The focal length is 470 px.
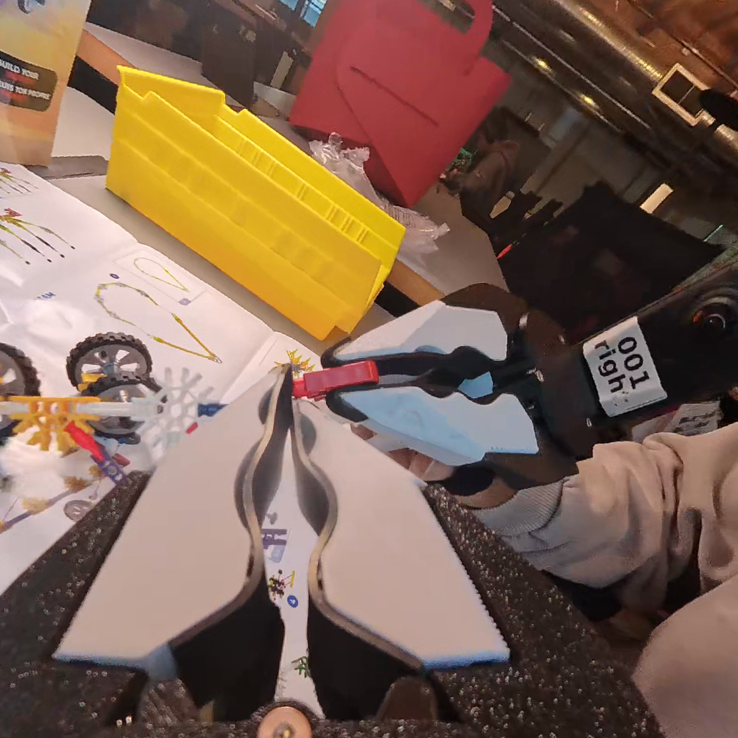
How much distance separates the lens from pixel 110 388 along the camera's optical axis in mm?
219

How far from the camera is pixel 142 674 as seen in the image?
0.173 feet

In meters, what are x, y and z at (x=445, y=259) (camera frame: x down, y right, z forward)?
(-0.175, 0.119, 0.895)

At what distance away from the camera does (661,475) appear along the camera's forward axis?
399mm

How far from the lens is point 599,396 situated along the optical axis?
251mm

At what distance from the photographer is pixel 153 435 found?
0.859 ft

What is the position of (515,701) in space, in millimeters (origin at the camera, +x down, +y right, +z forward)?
(42, 18, 57)

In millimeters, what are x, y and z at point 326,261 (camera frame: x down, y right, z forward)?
(-92, -46, 451)

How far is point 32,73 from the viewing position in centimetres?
37.5

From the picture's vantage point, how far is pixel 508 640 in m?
0.065

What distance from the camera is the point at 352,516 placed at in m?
0.085

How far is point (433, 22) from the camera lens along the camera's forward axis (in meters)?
0.922
